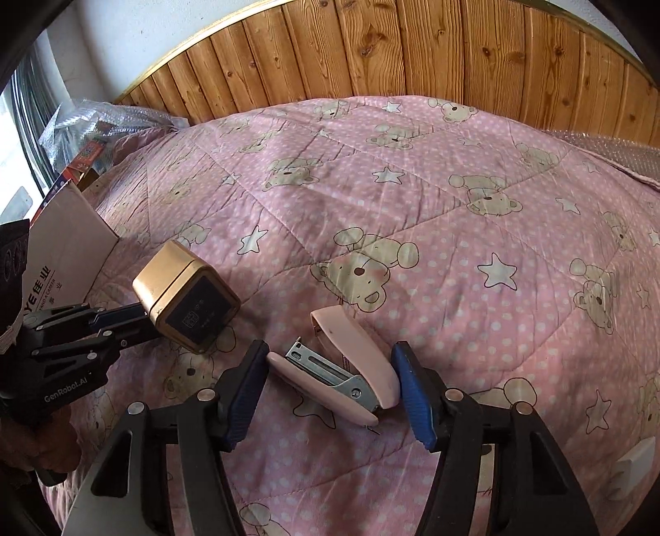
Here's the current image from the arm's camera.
the spot at pixel (168,94) z distance from camera: 43.8 cm
camera proximity the spot at pixel (527,218) vs the spot at pixel (286,436): the spot at pixel (286,436)
the spot at pixel (208,324) camera range: 13.9 cm
the spot at pixel (469,323) depth from viewpoint: 12.2 cm
farther item, the spot at pixel (360,414) vs the spot at pixel (451,153): the spot at pixel (451,153)
